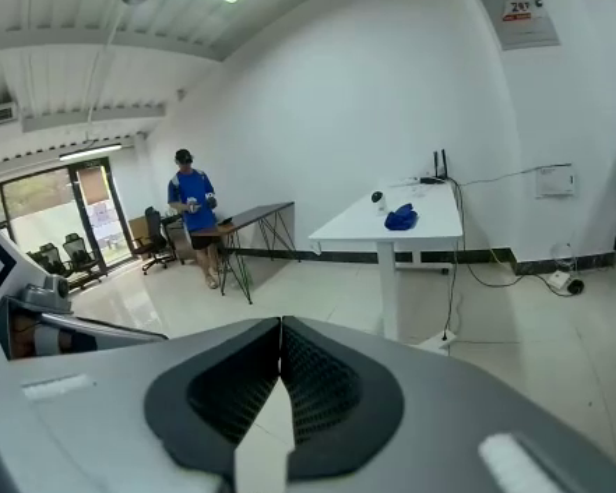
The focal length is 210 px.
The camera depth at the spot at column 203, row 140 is 255 cm.
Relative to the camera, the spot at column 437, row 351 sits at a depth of 97 cm.
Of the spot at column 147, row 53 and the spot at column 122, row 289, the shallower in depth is the spot at column 147, row 53.
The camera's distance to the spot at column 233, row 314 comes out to 173 cm.
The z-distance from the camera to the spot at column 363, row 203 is 129 cm.
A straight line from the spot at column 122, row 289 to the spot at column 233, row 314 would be 240 cm long.
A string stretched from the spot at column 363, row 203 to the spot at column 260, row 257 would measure 191 cm.
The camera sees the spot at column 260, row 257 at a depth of 286 cm.
